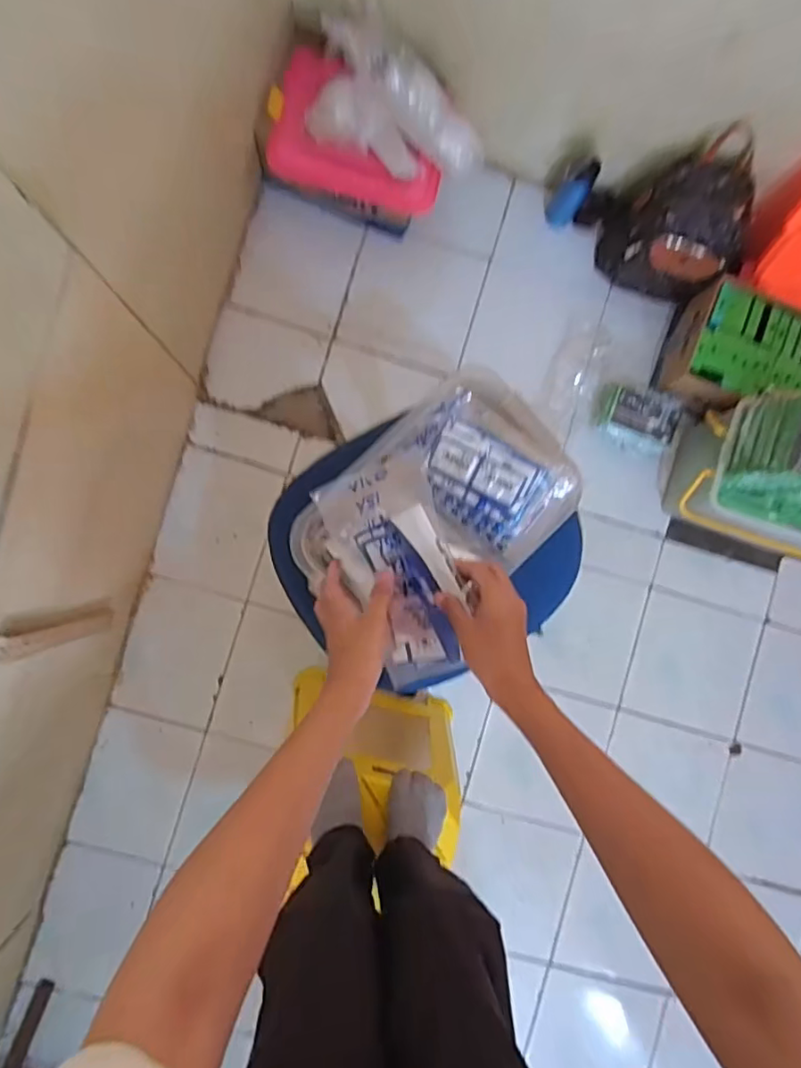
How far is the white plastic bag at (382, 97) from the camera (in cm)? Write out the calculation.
Edges: (319, 18), (473, 169)
True size ≈ 41.0 cm
Size in the image = √((473 − 319)² + (169 − 18)²) = 216 px
Focal length ≈ 600 px
Depth = focal length × true size ÷ size in the image = 600 × 41.0 ÷ 216 = 113.9 cm
